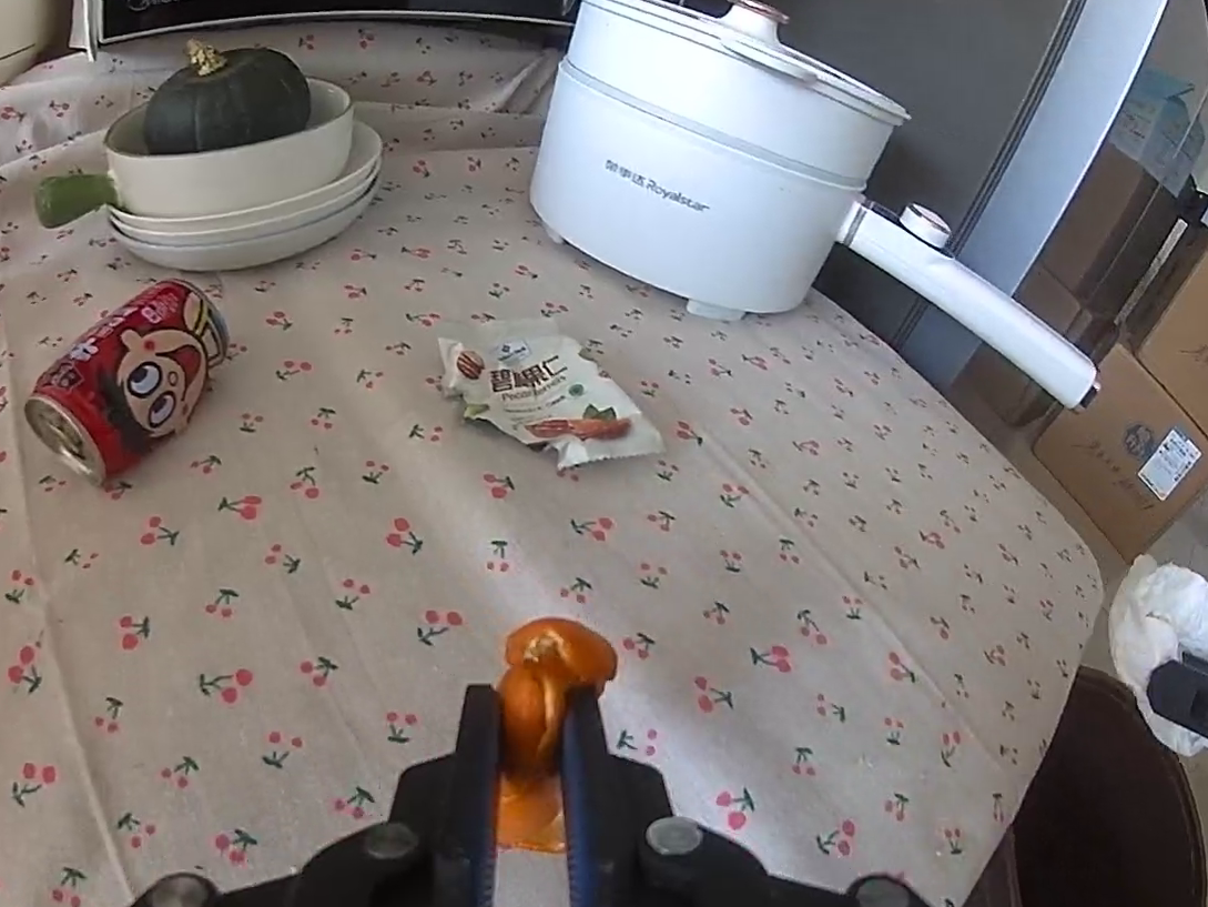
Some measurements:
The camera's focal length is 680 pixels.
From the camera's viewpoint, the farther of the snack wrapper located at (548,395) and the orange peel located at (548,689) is the snack wrapper.
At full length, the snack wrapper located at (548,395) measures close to 0.109 m.
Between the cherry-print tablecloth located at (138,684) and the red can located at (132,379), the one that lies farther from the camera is the red can.
